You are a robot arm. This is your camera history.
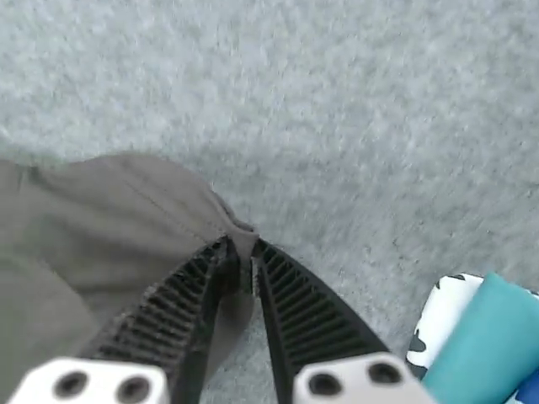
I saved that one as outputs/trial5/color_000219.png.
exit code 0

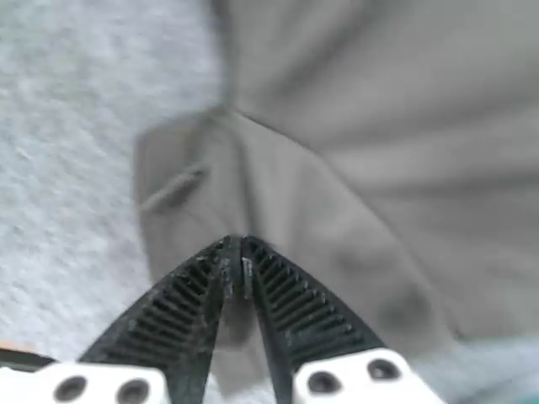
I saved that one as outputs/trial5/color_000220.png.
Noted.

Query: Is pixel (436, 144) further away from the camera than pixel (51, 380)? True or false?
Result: true
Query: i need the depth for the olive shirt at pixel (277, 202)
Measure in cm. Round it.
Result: 14cm
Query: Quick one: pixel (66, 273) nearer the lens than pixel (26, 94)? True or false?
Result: false
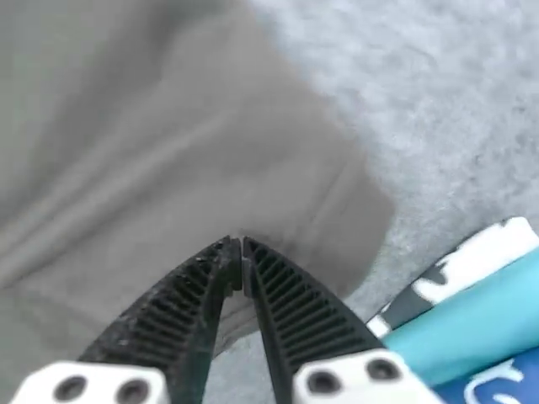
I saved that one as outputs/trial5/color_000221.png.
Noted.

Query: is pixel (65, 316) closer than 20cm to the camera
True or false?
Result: true
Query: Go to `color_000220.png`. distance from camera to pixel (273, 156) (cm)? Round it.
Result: 13cm
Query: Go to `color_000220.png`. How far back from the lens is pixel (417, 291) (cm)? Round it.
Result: 15cm
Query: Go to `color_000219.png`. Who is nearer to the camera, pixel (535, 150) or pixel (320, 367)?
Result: pixel (320, 367)
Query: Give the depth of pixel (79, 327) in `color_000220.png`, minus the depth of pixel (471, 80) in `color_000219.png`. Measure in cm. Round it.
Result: -3cm
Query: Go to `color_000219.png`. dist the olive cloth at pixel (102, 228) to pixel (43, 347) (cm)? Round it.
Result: 6cm
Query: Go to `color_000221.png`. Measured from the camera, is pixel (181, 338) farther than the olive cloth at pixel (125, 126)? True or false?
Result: false
